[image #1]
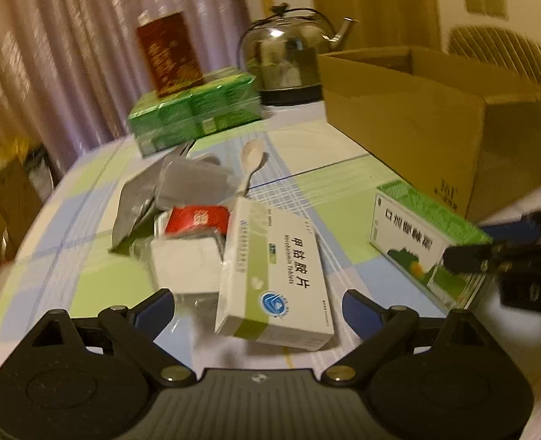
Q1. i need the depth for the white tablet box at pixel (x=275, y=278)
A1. Approx. 17.3 centimetres

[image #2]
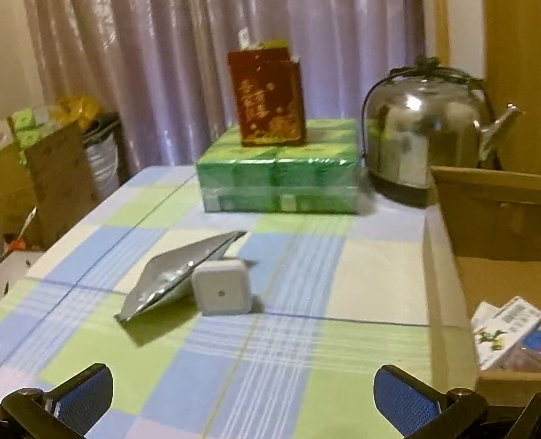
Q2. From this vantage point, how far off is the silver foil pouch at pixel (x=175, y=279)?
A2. Approx. 43.6 centimetres

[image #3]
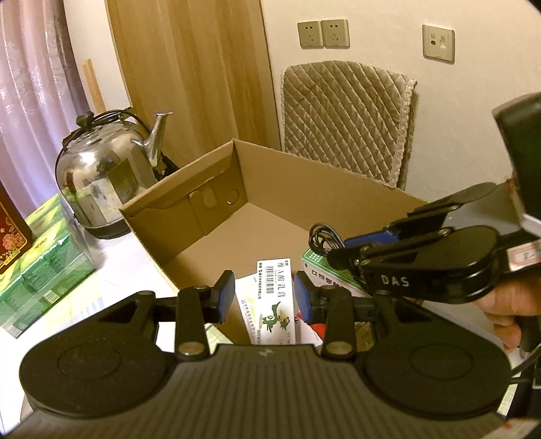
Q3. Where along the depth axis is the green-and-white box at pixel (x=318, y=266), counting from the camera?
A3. Approx. 26.7 centimetres

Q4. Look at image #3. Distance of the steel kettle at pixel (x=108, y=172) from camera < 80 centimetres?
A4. Yes

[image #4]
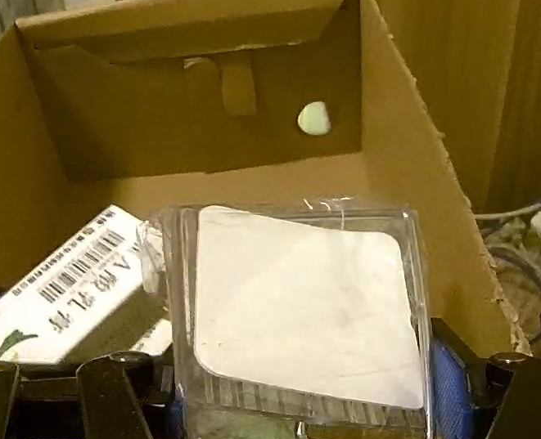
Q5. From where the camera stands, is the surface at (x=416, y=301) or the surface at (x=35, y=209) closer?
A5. The surface at (x=416, y=301)

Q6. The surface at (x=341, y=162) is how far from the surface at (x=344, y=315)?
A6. Approx. 28.0 centimetres

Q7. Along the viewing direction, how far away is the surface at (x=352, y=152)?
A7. Approx. 40.1 centimetres

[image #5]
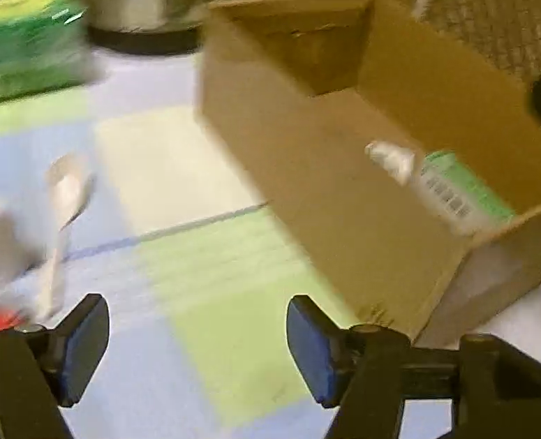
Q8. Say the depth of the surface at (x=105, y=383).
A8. Approx. 30.4 centimetres

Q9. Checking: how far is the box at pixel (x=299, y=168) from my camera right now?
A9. Approx. 37.9 centimetres

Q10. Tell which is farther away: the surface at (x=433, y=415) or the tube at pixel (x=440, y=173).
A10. The tube at pixel (x=440, y=173)

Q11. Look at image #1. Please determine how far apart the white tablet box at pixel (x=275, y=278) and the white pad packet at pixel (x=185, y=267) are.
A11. Approx. 6.8 centimetres

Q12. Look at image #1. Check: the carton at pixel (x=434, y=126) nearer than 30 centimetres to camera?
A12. Yes

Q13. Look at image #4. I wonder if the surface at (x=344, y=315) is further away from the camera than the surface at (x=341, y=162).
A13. No

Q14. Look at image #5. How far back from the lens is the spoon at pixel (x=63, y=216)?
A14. Approx. 39.5 centimetres

